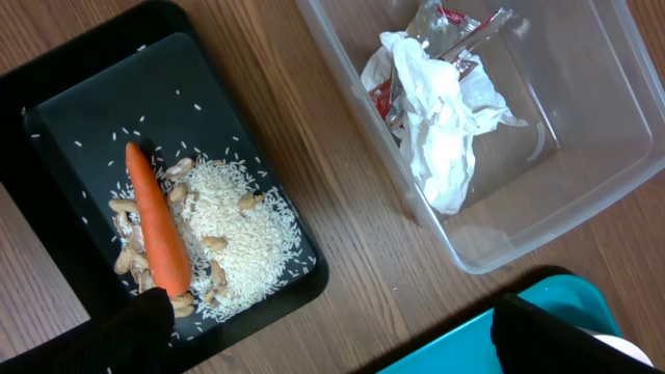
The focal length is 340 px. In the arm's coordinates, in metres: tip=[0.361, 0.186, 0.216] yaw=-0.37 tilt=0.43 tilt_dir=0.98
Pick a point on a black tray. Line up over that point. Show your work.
Black tray: pixel (100, 83)
Going straight down, the gripper lands at: (309, 214)
Error right in the image ≈ -0.183 m
Error up in the image ≈ 0.116 m
Image right, in the arm's axes = (cos(yaw), sin(yaw)) = (cos(-0.37), sin(-0.37)) = (0.932, -0.362)
Image up, in the arm's axes = (-sin(yaw), cos(yaw)) = (0.362, 0.932)
Move = error right * image right + error up * image up = -0.183 * (0.932, -0.362) + 0.116 * (0.362, 0.932) = (-0.129, 0.174) m
New position = tip + move = (0.361, 0.186) + (-0.129, 0.174) = (0.232, 0.360) m
Distance to move = sqrt((-0.129)^2 + 0.174^2) = 0.217 m
Lined up before the move (within 0.02 m)? 0.217 >= 0.02, so no
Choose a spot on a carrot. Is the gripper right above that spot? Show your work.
Carrot: pixel (164, 245)
Going straight down, the gripper lands at: (309, 214)
Error right in the image ≈ -0.122 m
Error up in the image ≈ -0.024 m
Image right, in the arm's axes = (cos(yaw), sin(yaw)) = (cos(-0.37), sin(-0.37)) = (0.932, -0.362)
Image up, in the arm's axes = (-sin(yaw), cos(yaw)) = (0.362, 0.932)
Move = error right * image right + error up * image up = -0.122 * (0.932, -0.362) + (-0.024) * (0.362, 0.932) = (-0.122, 0.022) m
New position = tip + move = (0.361, 0.186) + (-0.122, 0.022) = (0.239, 0.208) m
Distance to move = sqrt((-0.122)^2 + 0.022^2) = 0.124 m
Lined up (within 0.02 m)? 0.124 >= 0.02, so no
